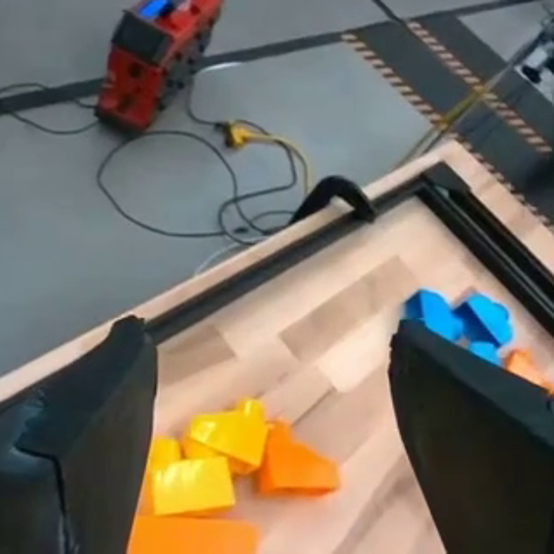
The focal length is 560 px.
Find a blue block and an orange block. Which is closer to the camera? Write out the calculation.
Blue block: at (429, 309), depth: about 62.6 cm
Orange block: at (297, 473), depth: about 46.2 cm
Compare the depths: 46.2 < 62.6
Closer to the camera: orange block
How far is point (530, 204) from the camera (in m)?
2.393
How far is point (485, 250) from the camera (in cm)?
75.0
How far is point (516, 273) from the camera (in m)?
0.743
